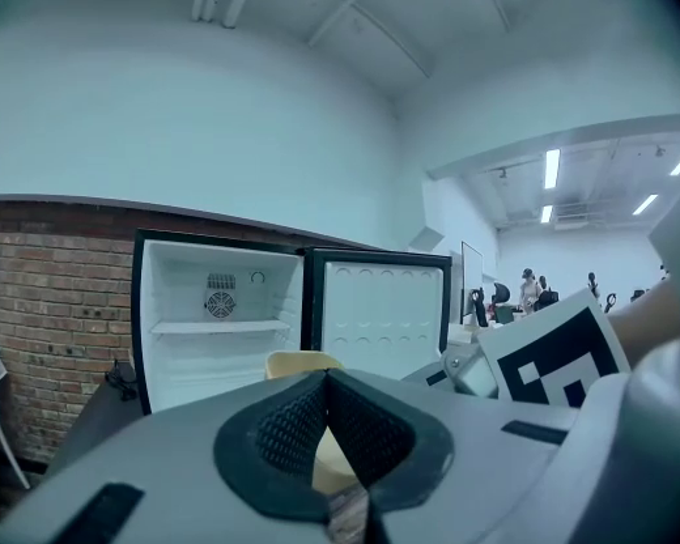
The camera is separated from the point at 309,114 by 110 cm.
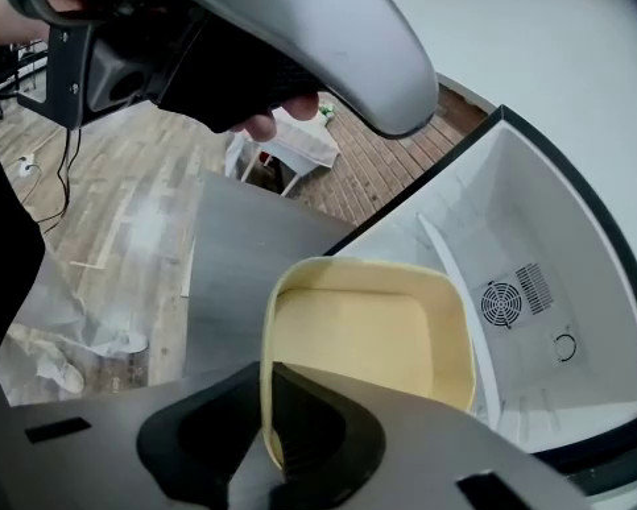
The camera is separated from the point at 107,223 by 74 cm.
